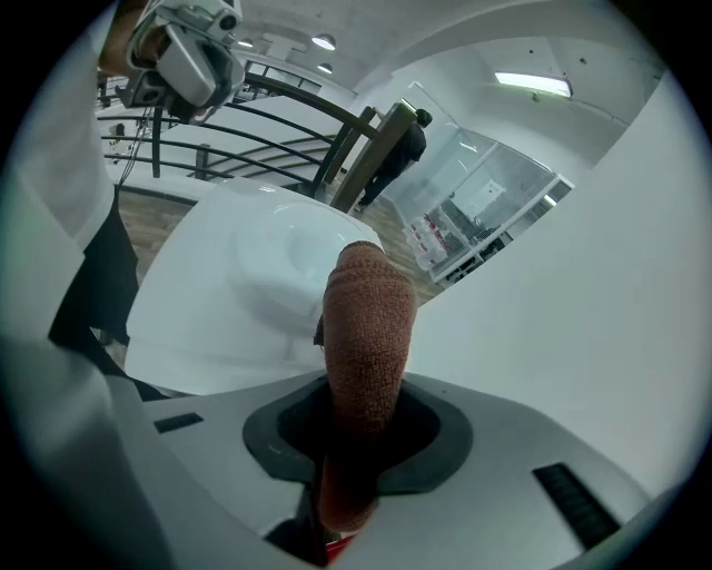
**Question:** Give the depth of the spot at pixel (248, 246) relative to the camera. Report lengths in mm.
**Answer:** ~145mm

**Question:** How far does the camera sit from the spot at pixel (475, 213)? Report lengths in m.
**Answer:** ~2.108m

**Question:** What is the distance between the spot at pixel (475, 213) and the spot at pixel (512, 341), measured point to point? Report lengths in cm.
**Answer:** ~269.5cm

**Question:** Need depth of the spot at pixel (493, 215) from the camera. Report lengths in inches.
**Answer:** ~75.1in

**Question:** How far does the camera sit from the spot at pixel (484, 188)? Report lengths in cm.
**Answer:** ~200.7cm

